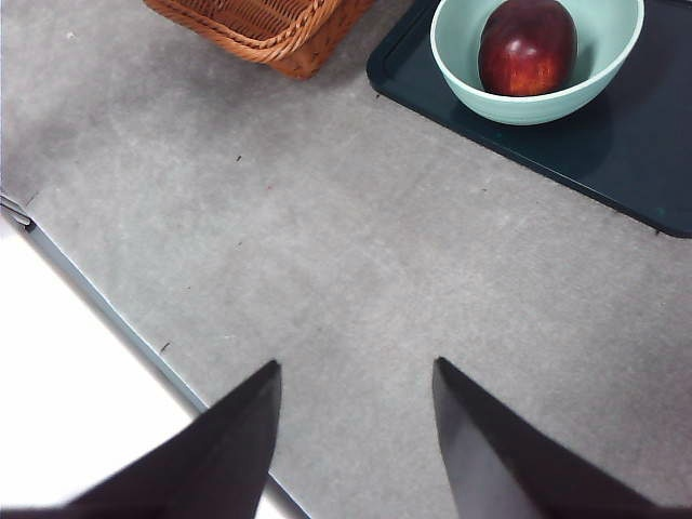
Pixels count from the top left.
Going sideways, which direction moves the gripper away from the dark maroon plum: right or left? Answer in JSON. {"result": "left"}
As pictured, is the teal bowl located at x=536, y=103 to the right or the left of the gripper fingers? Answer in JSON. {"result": "right"}
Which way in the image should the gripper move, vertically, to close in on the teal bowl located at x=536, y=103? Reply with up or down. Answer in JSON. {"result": "up"}
